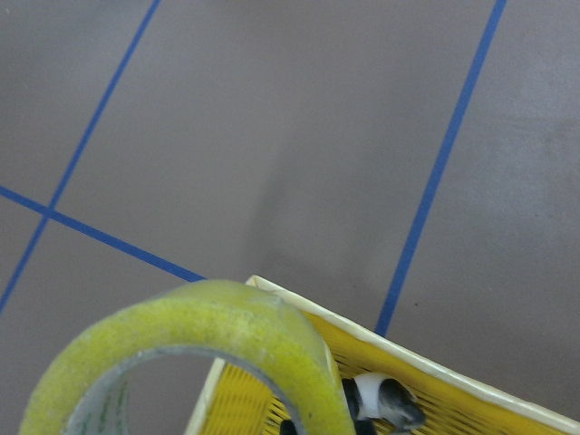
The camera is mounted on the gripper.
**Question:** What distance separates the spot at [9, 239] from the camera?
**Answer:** 494 mm

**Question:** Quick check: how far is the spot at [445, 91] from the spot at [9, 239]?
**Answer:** 517 mm

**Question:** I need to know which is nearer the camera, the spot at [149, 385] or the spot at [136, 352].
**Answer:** the spot at [136, 352]

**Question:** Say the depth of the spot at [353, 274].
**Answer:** 387 mm

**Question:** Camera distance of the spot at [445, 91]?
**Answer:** 417 mm

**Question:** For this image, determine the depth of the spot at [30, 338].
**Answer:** 450 mm

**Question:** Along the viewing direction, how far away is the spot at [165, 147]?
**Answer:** 478 mm

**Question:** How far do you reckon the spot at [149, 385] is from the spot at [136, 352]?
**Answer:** 339 mm

